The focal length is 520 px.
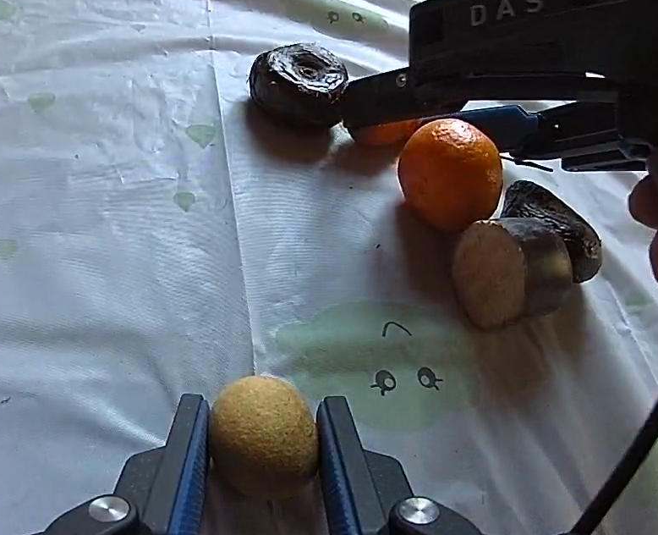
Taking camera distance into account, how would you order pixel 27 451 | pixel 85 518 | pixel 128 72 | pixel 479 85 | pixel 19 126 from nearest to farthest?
pixel 85 518, pixel 27 451, pixel 479 85, pixel 19 126, pixel 128 72

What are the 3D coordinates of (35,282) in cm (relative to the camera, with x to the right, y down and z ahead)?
(-8.1, 0.4, 12.9)

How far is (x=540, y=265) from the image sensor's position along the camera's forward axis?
0.507ft

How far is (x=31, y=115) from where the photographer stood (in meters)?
0.17

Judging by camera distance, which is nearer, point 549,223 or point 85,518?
point 85,518

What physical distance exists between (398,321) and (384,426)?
1.45 inches

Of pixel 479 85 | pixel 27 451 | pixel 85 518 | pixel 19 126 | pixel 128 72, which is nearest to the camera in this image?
pixel 85 518

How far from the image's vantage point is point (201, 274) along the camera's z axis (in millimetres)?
149

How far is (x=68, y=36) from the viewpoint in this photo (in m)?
0.20

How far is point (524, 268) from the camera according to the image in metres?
0.15

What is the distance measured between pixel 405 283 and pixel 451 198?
0.113ft

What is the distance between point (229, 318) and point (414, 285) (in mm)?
66

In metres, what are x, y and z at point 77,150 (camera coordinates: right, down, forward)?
(-0.087, -0.042, 0.163)

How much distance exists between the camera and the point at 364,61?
0.26m

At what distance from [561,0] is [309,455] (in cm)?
11.4

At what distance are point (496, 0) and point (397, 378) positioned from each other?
0.11 m

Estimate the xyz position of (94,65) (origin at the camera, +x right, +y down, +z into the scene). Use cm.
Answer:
(-9.8, -8.7, 19.4)

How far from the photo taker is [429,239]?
0.632ft

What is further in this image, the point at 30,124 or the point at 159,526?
the point at 30,124

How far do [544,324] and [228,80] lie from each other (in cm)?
16.4

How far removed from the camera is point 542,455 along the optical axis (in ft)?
0.48

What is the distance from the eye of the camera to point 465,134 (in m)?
0.18

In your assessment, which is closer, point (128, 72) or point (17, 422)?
point (17, 422)
